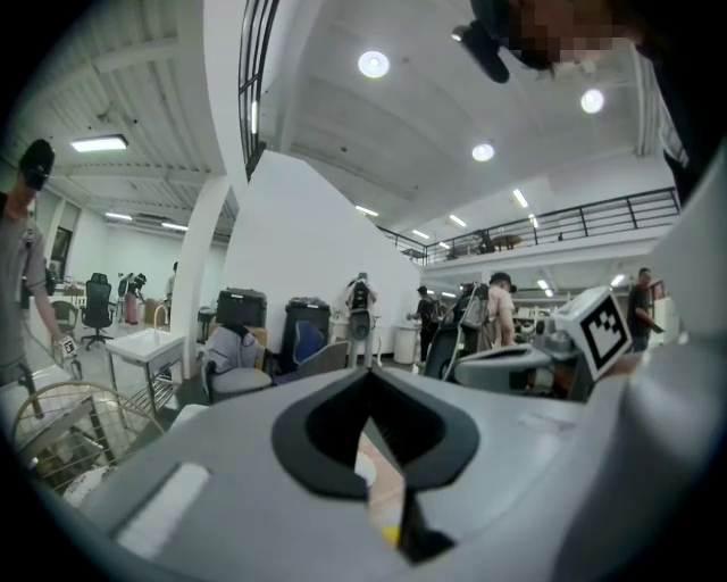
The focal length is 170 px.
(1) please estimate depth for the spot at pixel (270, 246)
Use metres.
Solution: roughly 2.502m
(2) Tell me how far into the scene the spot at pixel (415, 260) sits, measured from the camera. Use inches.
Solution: roughly 258.1in
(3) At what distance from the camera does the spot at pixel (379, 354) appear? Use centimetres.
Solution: roughly 317.9cm
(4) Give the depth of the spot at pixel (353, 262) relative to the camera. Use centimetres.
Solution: roughly 323.2cm
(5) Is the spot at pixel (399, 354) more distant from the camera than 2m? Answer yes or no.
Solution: yes
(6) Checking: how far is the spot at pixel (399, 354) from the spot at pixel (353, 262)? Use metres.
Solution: roughly 2.014m
